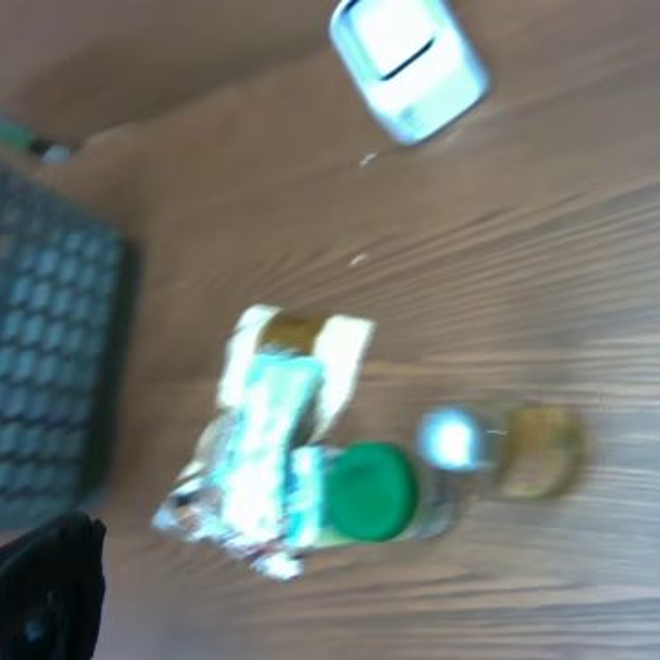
Compared with the jaws, the green lid located at <371, 483> is off to the left.
Projected onto the approach axis, the distance from the fingertips to the green lid located at <371, 483> comes to 24.4 cm.
